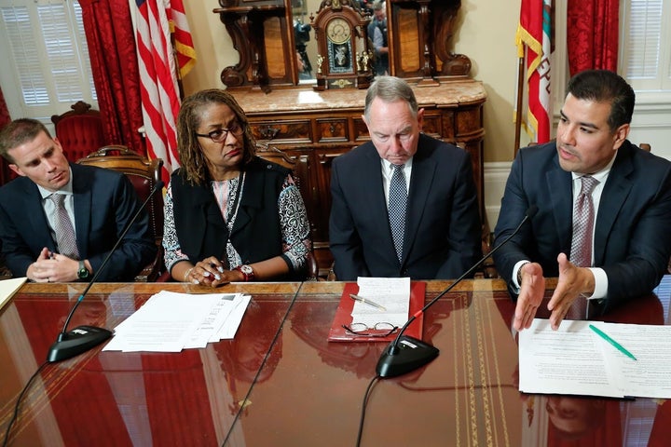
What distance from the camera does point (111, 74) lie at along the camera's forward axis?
3.91 m

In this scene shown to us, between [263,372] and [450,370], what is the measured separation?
43 cm

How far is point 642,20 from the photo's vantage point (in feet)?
12.0

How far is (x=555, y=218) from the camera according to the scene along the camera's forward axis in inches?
72.0

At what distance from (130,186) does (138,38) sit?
163cm

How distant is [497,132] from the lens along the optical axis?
12.8 ft

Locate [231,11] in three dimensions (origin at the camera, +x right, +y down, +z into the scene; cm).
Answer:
(-65, -132, 372)

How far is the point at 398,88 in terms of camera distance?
196 cm

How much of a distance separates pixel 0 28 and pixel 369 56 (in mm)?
2631

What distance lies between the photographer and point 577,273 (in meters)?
1.47

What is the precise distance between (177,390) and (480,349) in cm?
71

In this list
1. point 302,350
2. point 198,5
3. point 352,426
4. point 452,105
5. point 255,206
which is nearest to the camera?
point 352,426

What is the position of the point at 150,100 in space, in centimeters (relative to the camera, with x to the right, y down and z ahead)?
(-115, -77, 371)

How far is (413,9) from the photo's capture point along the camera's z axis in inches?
145

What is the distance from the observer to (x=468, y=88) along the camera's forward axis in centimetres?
355

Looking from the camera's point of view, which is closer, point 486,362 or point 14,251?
point 486,362

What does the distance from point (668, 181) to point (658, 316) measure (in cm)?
45

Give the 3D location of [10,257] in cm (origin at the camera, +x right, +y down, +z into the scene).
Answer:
(-126, 13, 232)

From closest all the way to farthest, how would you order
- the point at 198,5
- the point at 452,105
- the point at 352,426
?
the point at 352,426, the point at 452,105, the point at 198,5

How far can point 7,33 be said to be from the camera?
4.21m

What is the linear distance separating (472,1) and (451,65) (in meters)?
0.40

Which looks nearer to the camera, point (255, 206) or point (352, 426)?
point (352, 426)

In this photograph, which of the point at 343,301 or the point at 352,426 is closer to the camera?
the point at 352,426
